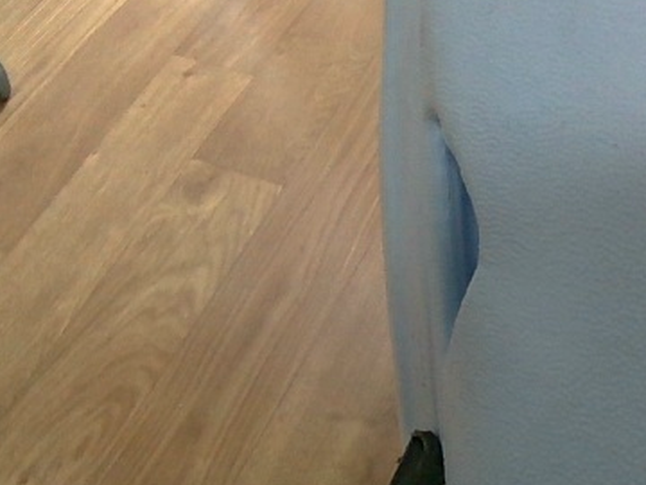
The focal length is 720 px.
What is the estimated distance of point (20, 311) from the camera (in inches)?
25.87

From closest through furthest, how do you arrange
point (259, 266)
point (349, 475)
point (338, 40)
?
point (349, 475), point (259, 266), point (338, 40)

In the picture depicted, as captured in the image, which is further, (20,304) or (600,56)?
(20,304)

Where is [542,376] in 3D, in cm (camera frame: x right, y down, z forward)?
(2.0, 1.2, 6.4)

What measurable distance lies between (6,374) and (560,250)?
637 millimetres

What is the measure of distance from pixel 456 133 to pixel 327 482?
474mm

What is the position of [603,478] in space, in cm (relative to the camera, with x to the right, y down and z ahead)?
(2.5, 2.1, 6.0)

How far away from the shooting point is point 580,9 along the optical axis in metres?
0.08

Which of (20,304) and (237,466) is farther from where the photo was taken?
(20,304)

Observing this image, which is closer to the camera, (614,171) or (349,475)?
(614,171)

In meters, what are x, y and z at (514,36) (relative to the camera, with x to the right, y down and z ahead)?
(0.021, -0.022, 0.078)

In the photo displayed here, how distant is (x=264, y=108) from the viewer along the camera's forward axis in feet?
2.39

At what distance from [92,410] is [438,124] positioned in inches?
22.18

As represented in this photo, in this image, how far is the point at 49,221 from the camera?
27.97 inches

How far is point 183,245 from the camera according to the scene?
0.66m

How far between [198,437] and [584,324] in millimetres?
525

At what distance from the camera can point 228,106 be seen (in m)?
0.74

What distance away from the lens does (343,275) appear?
60.1 cm

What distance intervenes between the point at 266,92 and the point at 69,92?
8.89 inches

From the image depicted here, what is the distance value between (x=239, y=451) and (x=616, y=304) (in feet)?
1.67

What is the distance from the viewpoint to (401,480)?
0.08 meters

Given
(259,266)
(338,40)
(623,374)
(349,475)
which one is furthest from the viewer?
(338,40)

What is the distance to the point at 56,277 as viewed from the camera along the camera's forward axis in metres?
0.67
